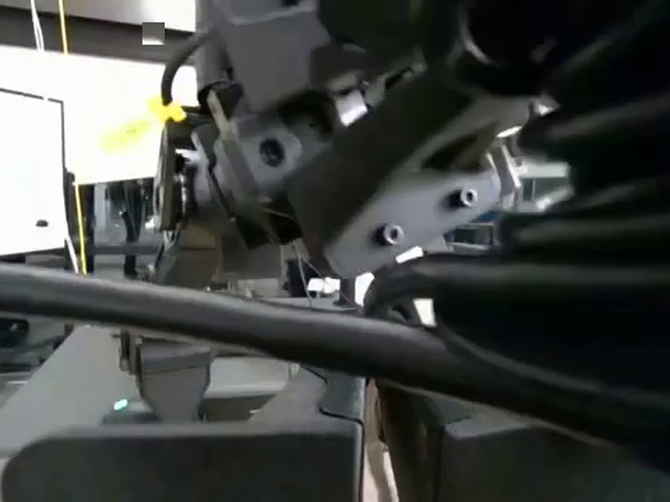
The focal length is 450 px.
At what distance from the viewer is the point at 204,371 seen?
1.497 feet

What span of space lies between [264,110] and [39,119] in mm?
3215

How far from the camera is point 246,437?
0.035 metres

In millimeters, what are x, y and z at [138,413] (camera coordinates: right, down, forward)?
(-346, 287, 786)

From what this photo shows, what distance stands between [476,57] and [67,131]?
3.497 m

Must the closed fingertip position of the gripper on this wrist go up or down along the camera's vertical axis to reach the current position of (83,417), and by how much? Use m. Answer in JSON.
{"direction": "down", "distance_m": 0.278}

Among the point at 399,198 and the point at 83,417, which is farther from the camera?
the point at 83,417

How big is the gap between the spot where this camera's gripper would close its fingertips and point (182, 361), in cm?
38.0

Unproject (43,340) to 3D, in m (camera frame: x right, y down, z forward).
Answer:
(-1.964, 0.608, 2.995)

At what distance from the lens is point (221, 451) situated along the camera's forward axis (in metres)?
0.035

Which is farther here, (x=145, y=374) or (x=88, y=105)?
(x=88, y=105)

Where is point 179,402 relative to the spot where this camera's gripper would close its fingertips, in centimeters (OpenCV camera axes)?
(-16.5, 13.2, 33.7)

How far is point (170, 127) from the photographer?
213mm

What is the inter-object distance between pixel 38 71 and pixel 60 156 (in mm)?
577

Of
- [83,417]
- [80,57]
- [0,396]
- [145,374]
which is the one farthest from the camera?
[80,57]

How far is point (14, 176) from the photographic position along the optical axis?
2.564m

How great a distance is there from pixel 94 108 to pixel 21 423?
2.855 metres

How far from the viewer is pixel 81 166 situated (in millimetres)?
3040

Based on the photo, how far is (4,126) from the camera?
2.506 m

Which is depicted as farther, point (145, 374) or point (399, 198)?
point (145, 374)

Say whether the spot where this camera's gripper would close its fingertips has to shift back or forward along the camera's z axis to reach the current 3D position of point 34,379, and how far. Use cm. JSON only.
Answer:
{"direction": "forward", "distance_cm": 82.3}

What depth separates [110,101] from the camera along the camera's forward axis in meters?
3.136

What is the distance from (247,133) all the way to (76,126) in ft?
11.302

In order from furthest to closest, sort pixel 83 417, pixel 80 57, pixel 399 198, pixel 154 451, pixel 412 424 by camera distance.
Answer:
1. pixel 80 57
2. pixel 83 417
3. pixel 399 198
4. pixel 412 424
5. pixel 154 451

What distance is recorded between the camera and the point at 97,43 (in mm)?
3037

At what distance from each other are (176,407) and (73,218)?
9.582 feet

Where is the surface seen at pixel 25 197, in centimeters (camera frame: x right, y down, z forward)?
(-183.0, -31.8, 262.8)
